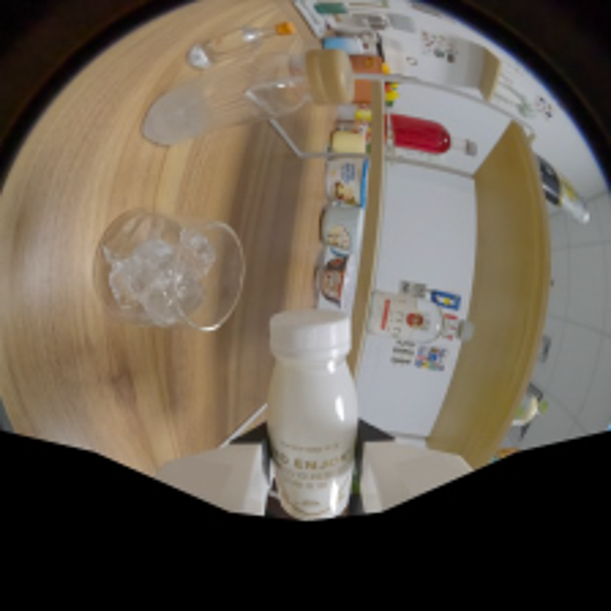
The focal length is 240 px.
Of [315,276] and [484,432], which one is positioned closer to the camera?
[484,432]

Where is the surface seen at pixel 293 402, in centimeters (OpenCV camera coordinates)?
(-0.5, 4.0, 9.6)

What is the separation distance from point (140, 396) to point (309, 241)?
0.454 meters

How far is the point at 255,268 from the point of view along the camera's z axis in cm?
32.0

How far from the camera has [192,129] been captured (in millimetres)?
110

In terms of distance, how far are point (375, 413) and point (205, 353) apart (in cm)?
217.8

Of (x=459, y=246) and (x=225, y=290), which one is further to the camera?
(x=459, y=246)

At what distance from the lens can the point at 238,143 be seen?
0.713 feet

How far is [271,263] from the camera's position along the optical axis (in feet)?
1.198

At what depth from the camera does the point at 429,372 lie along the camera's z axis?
1.862 metres

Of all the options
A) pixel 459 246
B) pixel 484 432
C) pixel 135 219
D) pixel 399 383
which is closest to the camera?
pixel 135 219

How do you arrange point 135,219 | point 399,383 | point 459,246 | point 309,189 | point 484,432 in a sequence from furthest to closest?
1. point 399,383
2. point 459,246
3. point 309,189
4. point 484,432
5. point 135,219

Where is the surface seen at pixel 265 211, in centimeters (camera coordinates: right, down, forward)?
(-5.6, -13.6, 31.6)

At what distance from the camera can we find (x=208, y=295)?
15.6cm

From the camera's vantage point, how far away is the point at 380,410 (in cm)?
202.6

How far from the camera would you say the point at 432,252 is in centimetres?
176.2

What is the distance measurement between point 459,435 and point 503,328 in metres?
0.150

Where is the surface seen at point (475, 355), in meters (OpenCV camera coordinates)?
(0.229, 0.066, 0.255)

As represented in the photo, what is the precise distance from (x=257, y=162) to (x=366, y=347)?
6.312ft

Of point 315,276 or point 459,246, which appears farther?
point 459,246

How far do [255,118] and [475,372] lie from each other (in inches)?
13.65

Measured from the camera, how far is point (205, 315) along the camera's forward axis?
145 millimetres

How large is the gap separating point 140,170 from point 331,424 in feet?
0.666
